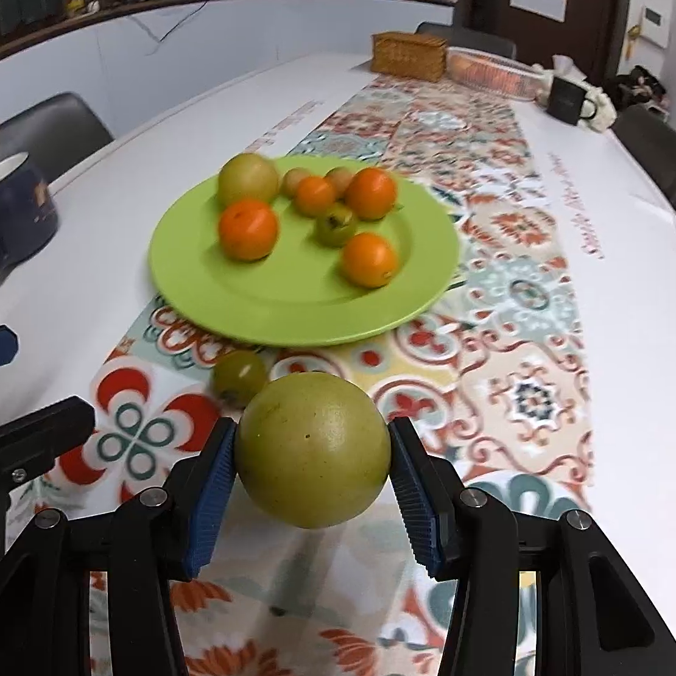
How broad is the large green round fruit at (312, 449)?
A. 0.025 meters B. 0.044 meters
B
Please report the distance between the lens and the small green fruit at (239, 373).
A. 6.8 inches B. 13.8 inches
A
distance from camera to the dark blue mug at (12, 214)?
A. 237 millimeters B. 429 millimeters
A
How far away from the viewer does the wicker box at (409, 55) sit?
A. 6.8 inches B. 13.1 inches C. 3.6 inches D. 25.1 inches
D
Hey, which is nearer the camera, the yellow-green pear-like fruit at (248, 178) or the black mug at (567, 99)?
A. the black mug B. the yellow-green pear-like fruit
B
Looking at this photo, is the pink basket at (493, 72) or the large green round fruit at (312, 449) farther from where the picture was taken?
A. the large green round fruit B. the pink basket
B
